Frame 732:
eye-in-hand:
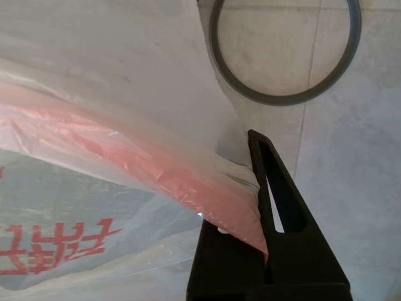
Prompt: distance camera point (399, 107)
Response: 54.1 cm.

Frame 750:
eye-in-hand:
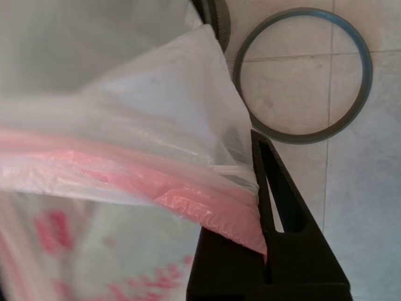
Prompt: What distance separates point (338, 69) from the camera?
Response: 54.4 cm.

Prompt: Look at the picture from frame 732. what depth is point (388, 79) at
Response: 52.1 cm.

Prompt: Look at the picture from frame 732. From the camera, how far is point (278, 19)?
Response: 51.0 cm.

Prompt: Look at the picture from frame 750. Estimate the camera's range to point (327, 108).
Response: 57.7 cm.

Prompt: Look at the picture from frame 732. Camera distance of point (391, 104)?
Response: 54.1 cm.

